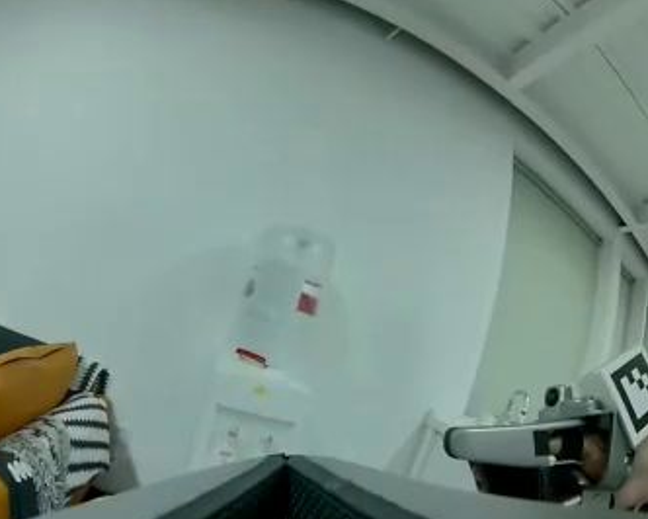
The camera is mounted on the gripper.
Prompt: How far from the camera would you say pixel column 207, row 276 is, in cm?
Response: It's roughly 106.8 centimetres from the lens.

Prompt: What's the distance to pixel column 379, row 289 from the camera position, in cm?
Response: I'd say 128.8 centimetres.

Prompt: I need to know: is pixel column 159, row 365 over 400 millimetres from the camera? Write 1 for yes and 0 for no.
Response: 1

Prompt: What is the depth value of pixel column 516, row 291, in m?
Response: Pixel column 516, row 291 sits about 1.765 metres away.

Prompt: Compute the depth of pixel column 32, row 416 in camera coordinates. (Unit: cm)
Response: 45.6 centimetres, roughly.

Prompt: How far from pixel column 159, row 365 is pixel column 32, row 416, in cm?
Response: Roughly 50.9 centimetres in a straight line.

